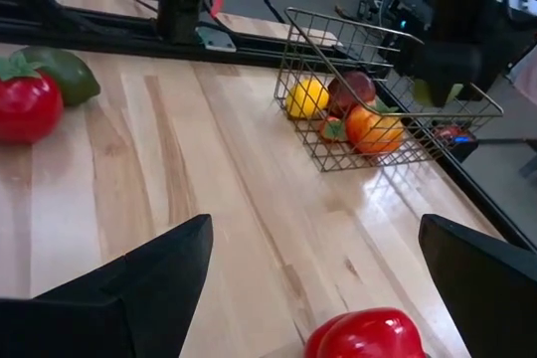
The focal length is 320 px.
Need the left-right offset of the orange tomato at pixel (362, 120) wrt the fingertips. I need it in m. My estimate is 0.084 meters right.
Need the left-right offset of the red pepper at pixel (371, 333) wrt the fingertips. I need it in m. My estimate is 0.041 meters right.
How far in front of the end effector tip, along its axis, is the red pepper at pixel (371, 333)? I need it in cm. About 6.8 centimeters.
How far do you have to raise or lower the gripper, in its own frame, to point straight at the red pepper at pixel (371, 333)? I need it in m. It's 0.118 meters down.
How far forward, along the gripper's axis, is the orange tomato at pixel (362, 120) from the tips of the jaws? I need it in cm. 35.1 centimeters from the fingertips.
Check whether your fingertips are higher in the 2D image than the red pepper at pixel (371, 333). Yes.
